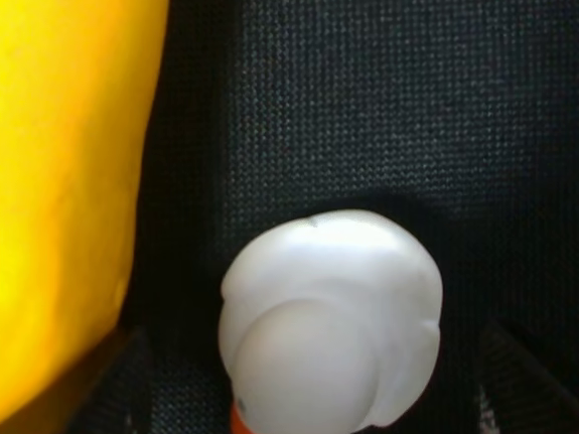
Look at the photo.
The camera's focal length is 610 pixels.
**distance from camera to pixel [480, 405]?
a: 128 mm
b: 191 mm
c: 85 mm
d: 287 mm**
a

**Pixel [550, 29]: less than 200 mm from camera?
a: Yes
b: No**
a

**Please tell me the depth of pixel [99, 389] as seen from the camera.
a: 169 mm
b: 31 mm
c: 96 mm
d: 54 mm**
c

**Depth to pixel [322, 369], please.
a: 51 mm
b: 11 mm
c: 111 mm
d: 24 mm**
c

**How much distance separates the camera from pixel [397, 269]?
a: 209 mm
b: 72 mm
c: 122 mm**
c

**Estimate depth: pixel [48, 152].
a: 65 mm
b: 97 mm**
b

